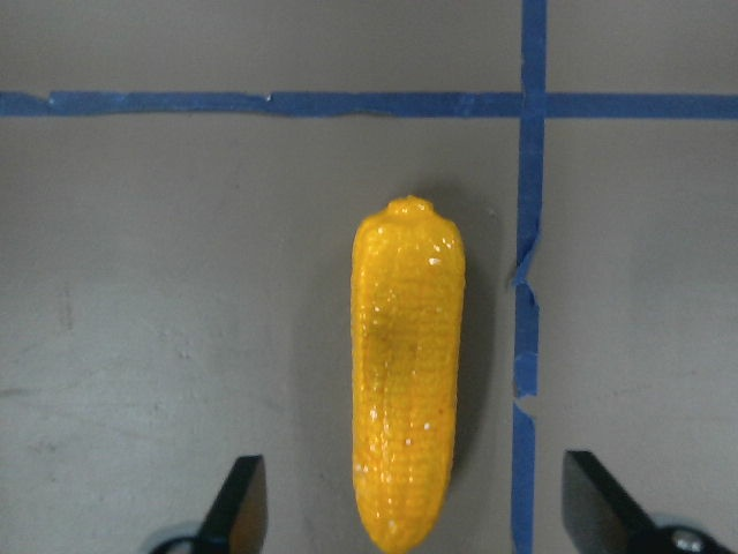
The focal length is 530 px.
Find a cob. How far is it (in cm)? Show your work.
Position in the image: (407, 391)
Opposite edges: (352, 375), (457, 375)
Size in pixels = 457 − 352 = 105 px
Physical size ≈ 3.7 cm
Distance from the camera = focal length × physical size / size in pixels = 530 × 3.7 / 105 = 18.7 cm
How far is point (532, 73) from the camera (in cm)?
20.8
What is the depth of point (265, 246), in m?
0.216
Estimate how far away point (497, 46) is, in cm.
20.7
